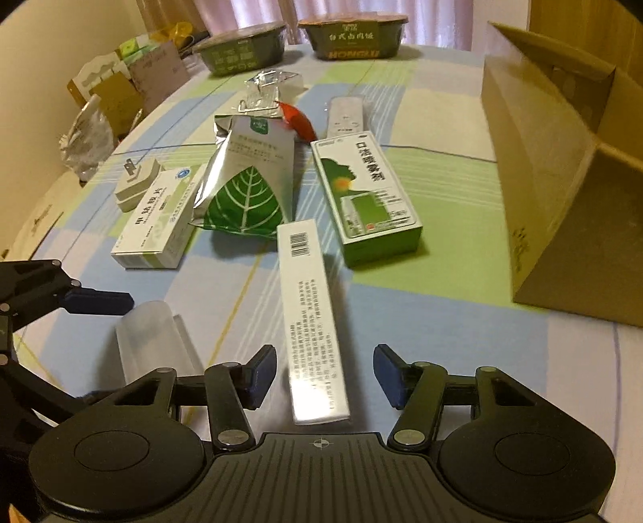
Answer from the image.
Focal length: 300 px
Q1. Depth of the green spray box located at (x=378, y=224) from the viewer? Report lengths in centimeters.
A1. Estimated at 19.3 cm.

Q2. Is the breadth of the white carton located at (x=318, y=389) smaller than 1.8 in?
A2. Yes.

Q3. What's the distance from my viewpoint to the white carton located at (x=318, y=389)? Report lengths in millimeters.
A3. Around 128 mm.

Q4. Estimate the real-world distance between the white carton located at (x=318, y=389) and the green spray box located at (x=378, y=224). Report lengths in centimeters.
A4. Looks like 11.4 cm.

